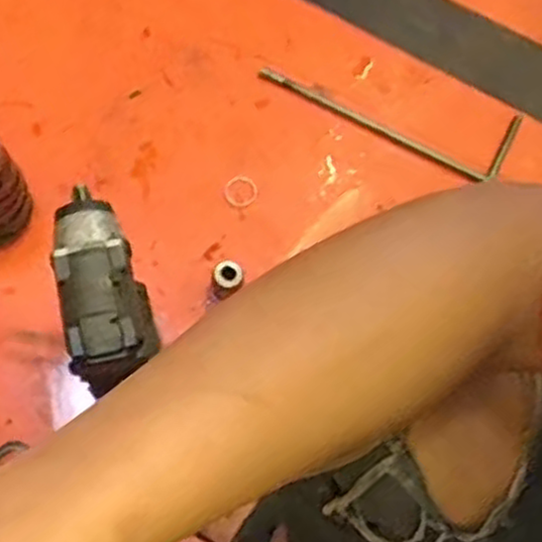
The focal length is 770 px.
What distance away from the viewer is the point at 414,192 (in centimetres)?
93.8

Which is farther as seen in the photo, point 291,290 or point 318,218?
point 318,218

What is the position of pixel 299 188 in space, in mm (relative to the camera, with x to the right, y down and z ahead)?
(34, -100, 931)

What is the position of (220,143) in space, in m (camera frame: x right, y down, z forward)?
(-0.061, -0.152, 0.920)

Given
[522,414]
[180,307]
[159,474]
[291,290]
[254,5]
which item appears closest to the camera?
[159,474]

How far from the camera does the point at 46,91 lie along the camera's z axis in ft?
2.958

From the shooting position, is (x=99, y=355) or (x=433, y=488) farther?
(x=99, y=355)

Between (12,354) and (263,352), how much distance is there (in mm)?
636

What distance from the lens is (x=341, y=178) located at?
938 mm

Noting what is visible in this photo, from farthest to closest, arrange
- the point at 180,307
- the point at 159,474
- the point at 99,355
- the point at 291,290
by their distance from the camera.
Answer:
the point at 180,307 → the point at 99,355 → the point at 291,290 → the point at 159,474

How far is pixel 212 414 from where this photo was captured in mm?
240

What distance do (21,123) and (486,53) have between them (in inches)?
24.99

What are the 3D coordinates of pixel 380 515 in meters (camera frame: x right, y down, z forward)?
(0.057, 0.128, 0.407)

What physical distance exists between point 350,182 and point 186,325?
0.875 feet

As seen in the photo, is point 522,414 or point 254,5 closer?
point 522,414

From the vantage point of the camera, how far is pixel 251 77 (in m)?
0.964

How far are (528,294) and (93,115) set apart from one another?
729mm

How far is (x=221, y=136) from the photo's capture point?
0.925 m

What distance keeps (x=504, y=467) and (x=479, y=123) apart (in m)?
0.718

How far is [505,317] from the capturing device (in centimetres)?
28.1

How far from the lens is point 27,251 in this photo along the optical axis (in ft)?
2.813

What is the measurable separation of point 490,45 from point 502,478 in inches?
32.34

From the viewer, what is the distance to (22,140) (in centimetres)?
90.2
